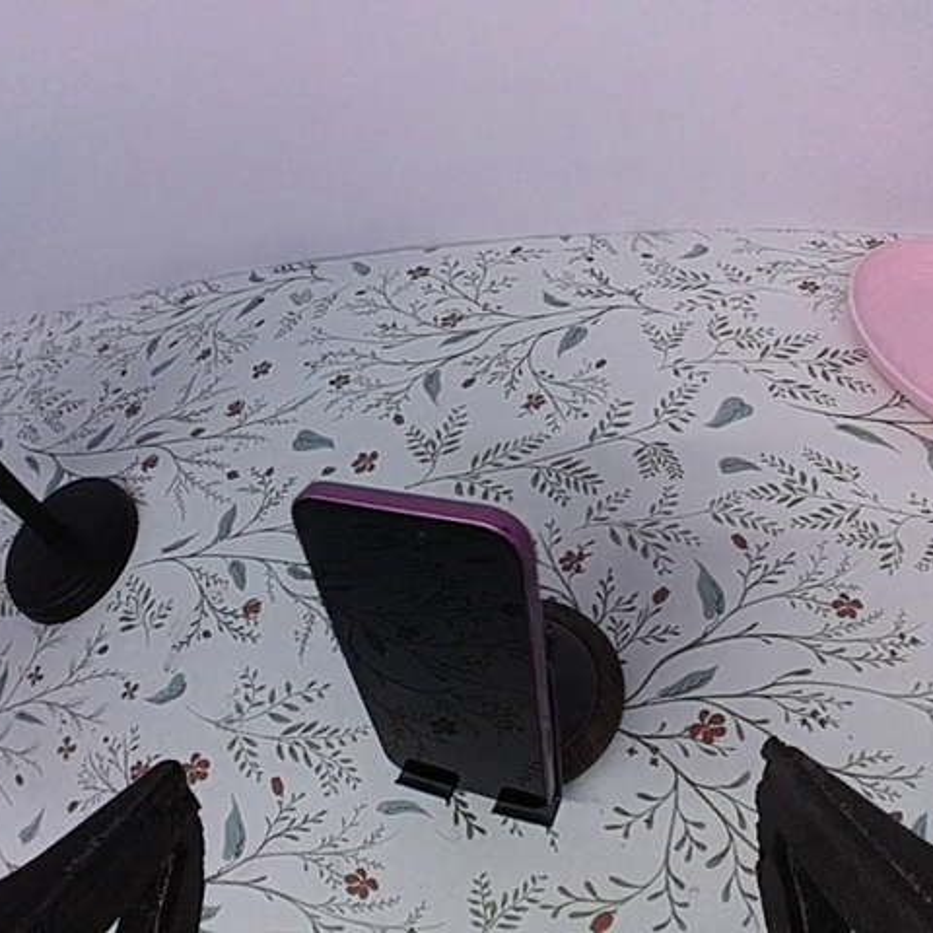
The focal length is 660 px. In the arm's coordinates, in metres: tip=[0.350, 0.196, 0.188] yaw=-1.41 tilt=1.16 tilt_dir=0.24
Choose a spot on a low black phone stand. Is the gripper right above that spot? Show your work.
Low black phone stand: pixel (70, 549)
Going straight down, the gripper lands at: (566, 881)
Offset right in the image ~ -0.298 m
Offset up in the image ~ 0.186 m
Image right, in the arm's axes = (cos(yaw), sin(yaw)) = (cos(-1.41), sin(-1.41)) = (0.160, -0.987)
Image up, in the arm's axes = (-sin(yaw), cos(yaw)) = (0.987, 0.160)
Move = offset right * image right + offset up * image up = -0.298 * (0.160, -0.987) + 0.186 * (0.987, 0.160) = (0.136, 0.324) m
Goal = tip + move = (0.350, 0.196) + (0.136, 0.324) = (0.486, 0.520) m
Length of the move = sqrt(0.136**2 + 0.324**2) = 0.351 m
Lined up (within 0.02 m)? 0.351 >= 0.02, so no
